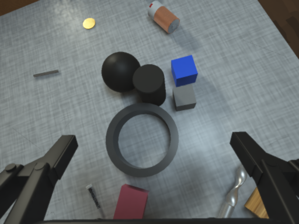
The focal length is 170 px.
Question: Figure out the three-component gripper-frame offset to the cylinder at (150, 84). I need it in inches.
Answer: Left: 0.1 inches, then up: 0.1 inches, then forward: 3.9 inches.

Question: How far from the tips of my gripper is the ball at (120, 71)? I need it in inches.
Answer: Approximately 5.2 inches.

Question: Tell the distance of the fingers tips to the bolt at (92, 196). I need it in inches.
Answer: Approximately 6.6 inches.

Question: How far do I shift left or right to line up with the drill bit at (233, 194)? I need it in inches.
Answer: Right: 3.8 inches.

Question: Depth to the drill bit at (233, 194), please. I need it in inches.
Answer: Approximately 8.2 inches.

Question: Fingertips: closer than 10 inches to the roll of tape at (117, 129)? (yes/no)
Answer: Yes.

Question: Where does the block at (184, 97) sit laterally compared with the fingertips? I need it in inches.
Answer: Right: 1.7 inches.

